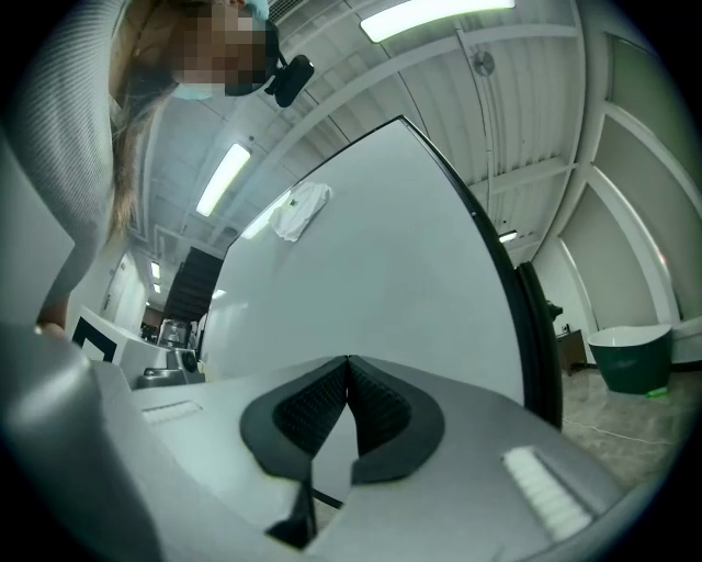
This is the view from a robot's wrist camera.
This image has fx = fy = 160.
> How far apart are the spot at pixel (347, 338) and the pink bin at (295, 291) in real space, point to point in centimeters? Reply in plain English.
I can't answer that: there isn't a pink bin in the photo.
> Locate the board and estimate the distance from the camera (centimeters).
(385, 254), 23.4 centimeters
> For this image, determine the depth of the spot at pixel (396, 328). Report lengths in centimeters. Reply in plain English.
Roughly 18.6 centimeters from the viewpoint.
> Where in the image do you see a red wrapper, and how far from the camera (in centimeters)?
This image doesn't seem to have a red wrapper in it.
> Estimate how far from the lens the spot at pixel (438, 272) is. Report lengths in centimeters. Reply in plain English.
That's 18.2 centimeters.
